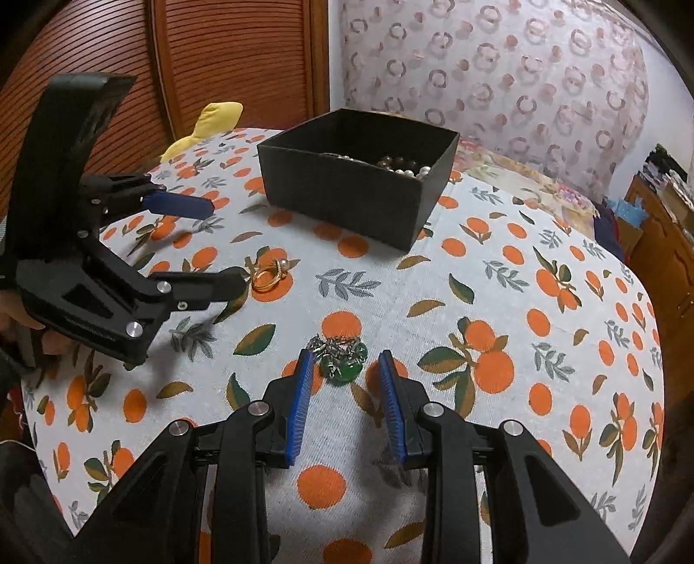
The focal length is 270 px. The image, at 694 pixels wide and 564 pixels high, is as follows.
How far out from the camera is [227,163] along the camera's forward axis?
0.284 m

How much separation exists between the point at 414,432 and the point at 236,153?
0.368 metres

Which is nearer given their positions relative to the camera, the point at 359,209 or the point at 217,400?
the point at 217,400

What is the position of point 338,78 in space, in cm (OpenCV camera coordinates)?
(-6.4, -178.1, 169.1)

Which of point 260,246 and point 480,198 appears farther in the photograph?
point 480,198

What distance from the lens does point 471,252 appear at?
18.2 centimetres

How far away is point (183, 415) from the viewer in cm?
11.0

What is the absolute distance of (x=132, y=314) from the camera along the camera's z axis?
0.083m

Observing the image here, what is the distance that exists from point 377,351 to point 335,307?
35mm

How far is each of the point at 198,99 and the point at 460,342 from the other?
0.987 meters

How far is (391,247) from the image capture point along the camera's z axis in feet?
0.599

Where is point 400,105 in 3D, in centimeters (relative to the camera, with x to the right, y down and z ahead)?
(42.2, -145.6, 167.7)

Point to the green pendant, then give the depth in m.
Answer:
(344, 368), 0.129 m

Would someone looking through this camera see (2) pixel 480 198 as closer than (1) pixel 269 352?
No

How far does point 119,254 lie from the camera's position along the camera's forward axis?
0.615ft

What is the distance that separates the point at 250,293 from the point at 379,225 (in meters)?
0.094

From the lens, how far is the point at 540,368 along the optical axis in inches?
4.87

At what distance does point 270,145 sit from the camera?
18.2 centimetres
